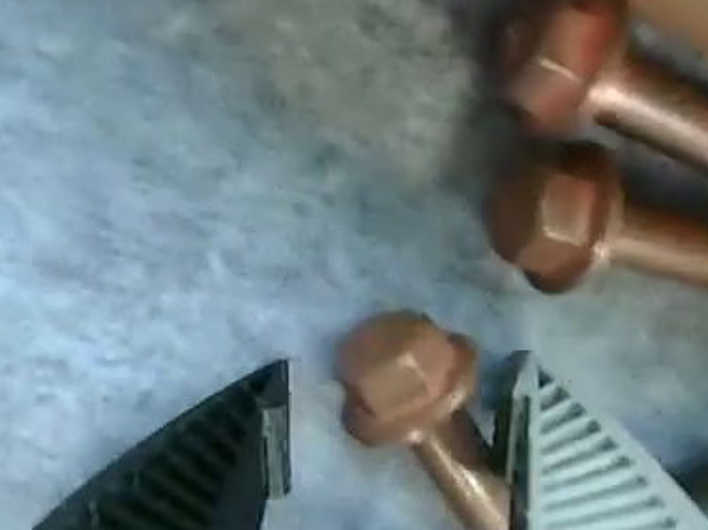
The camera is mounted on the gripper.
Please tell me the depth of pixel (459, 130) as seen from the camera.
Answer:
10.8 centimeters
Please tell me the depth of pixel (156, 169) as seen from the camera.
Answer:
10.1 centimeters
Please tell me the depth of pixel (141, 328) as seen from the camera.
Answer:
10.5 centimeters
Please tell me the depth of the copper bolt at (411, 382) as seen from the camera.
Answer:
10.7 centimeters
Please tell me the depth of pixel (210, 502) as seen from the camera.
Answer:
9.5 centimeters
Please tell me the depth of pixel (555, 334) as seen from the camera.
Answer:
11.9 centimeters
